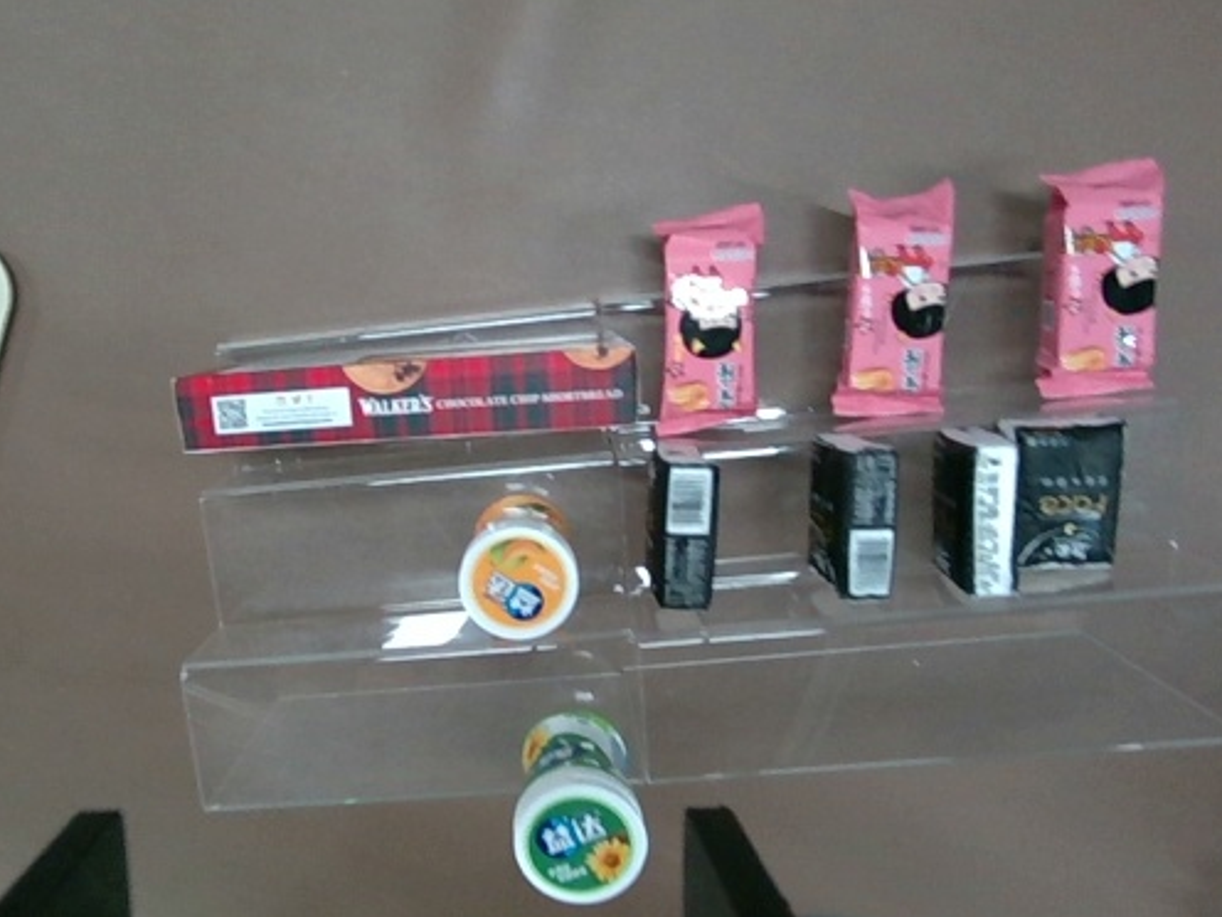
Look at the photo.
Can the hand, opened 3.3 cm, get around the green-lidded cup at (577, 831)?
No
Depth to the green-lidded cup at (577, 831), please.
~39.0 cm
